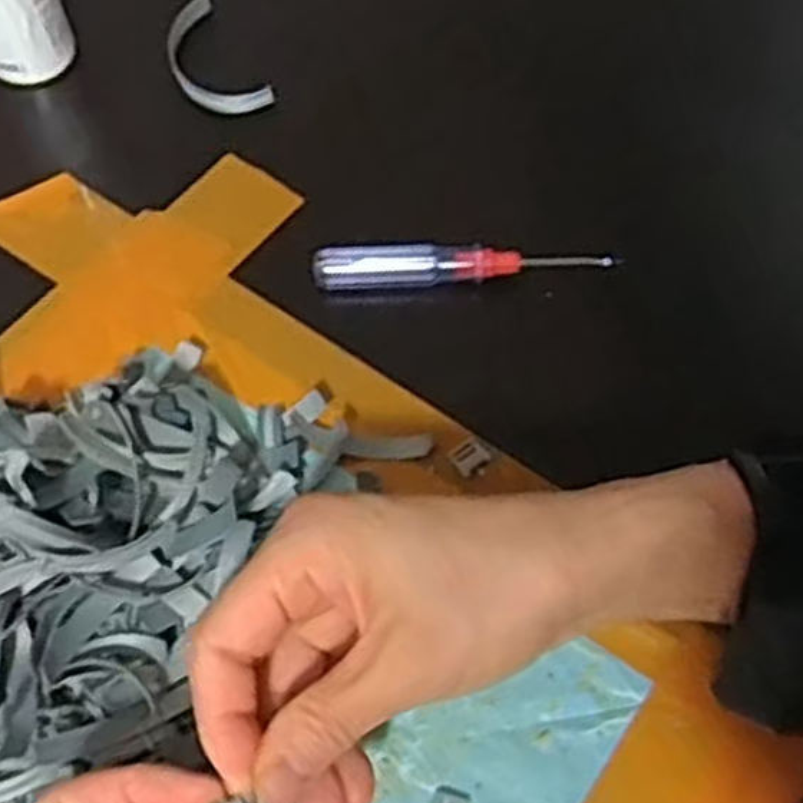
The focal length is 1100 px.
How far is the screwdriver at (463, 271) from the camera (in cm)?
44.5
